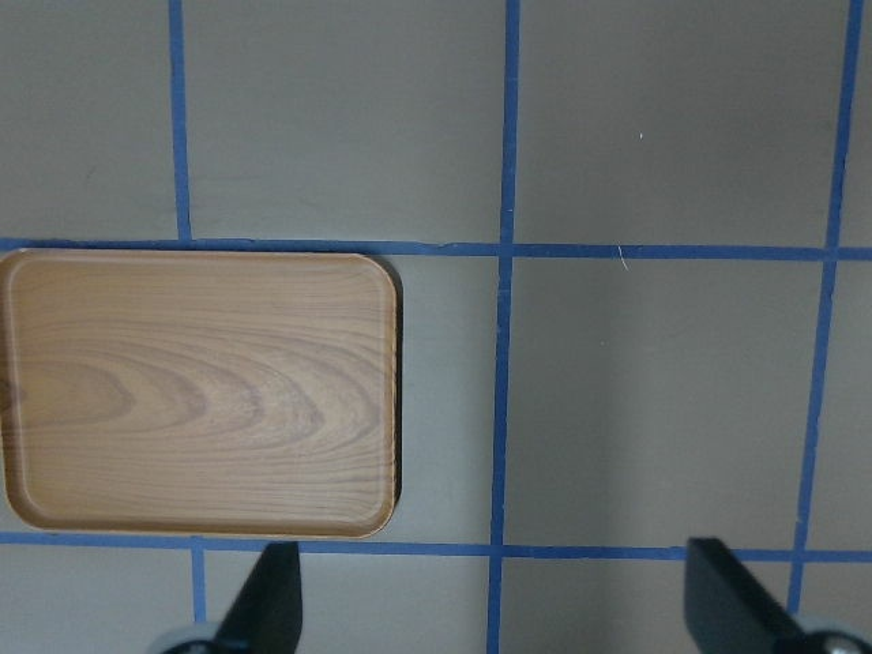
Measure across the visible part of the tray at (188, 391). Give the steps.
Physical size ≈ 22.3 cm
Opposite edges: (196, 532), (200, 252)
Size in pixels = √((200 − 196)² + (532 − 252)²) = 280 px
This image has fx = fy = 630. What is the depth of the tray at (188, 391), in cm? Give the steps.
Distance from the camera = focal length × physical size ÷ size in pixels = 630 × 22.3 ÷ 280 = 50.2 cm
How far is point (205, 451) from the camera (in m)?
0.495
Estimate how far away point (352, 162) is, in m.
0.465
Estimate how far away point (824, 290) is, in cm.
47.2
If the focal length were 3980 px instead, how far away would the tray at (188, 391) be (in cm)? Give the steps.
Distance from the camera = focal length × physical size ÷ size in pixels = 3980 × 22.3 ÷ 280 = 317.0 cm
